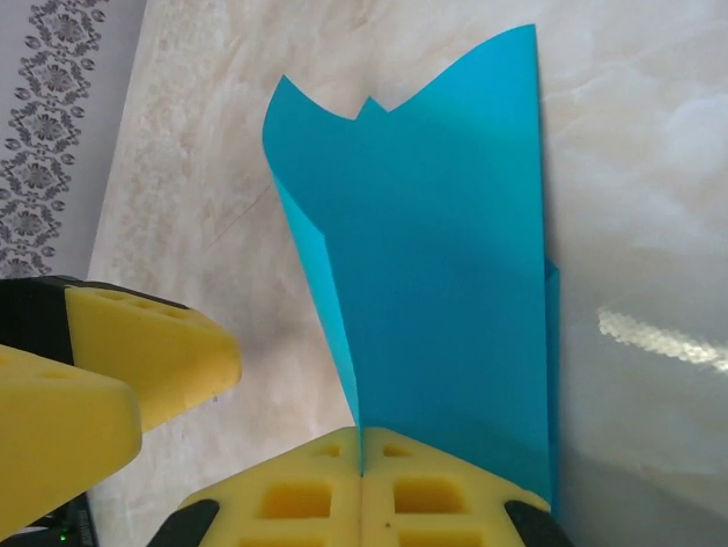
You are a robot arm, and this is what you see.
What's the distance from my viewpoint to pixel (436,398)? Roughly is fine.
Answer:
Depth: 0.10 m.
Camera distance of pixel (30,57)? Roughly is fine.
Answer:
It's 0.50 m away.
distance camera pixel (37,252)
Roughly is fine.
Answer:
The depth is 0.53 m.
